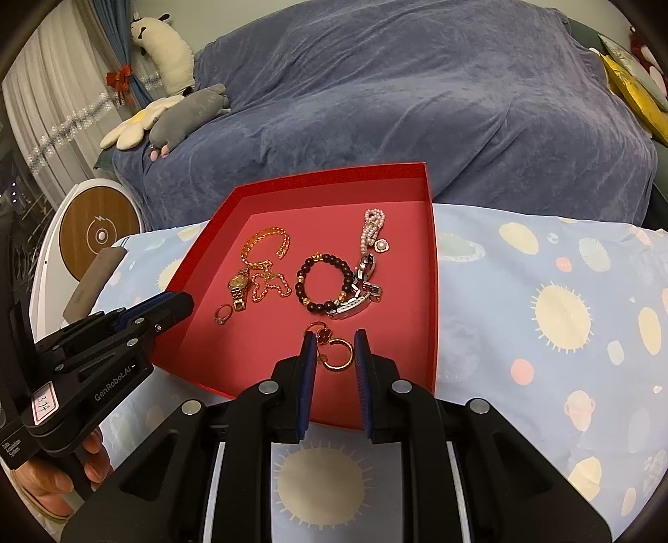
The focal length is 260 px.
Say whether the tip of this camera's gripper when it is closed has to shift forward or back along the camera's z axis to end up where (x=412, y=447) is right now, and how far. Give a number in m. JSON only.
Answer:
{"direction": "back", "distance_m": 0.077}

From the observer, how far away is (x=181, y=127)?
0.843 meters

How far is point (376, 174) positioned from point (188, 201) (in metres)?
0.903

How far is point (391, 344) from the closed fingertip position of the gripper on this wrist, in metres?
0.068

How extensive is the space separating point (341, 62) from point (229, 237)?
0.890 m

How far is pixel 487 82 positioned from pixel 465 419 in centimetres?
94.0

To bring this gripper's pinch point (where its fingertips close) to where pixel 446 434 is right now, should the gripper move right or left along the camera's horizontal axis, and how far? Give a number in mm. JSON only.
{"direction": "right", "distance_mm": 34}

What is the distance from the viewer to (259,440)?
0.178 feet

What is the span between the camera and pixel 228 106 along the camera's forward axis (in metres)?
1.031

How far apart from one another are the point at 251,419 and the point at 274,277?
7.87 inches

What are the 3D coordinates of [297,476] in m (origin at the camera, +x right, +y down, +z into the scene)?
(-0.026, 0.140, 0.133)

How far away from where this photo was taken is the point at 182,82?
1090mm

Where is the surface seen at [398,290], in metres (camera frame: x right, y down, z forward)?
(0.053, 0.016, 0.208)

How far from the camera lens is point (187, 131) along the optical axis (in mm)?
870

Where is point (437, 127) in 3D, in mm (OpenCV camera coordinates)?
(255, -357, 529)

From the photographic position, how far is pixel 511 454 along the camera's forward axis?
0.044 meters

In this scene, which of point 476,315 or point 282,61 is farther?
point 282,61

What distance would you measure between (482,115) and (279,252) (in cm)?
60.9

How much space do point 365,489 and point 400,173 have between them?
28.0 centimetres

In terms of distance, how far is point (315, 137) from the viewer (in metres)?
0.635

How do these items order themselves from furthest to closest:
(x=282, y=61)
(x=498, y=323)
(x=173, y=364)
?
(x=282, y=61) → (x=173, y=364) → (x=498, y=323)

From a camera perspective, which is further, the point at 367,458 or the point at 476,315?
the point at 476,315

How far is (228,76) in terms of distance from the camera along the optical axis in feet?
3.259

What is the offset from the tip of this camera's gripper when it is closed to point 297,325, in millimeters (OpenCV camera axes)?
(-33, 9, 85)

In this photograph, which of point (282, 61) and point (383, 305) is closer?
point (383, 305)

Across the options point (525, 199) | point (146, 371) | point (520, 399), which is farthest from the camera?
point (525, 199)

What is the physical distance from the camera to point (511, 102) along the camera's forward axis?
462 millimetres
